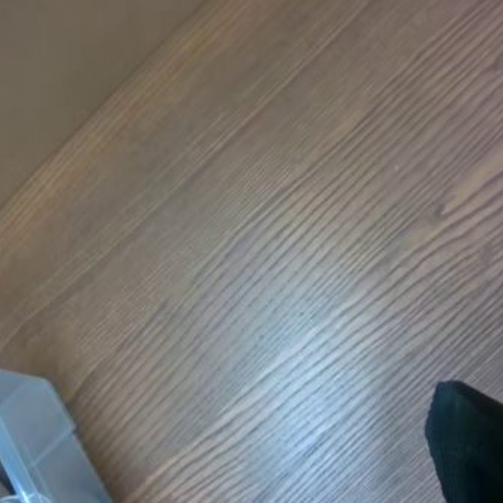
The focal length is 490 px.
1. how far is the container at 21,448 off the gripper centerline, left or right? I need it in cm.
13.4 centimetres to the left
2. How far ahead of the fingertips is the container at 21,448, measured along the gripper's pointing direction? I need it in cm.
~20.5 centimetres
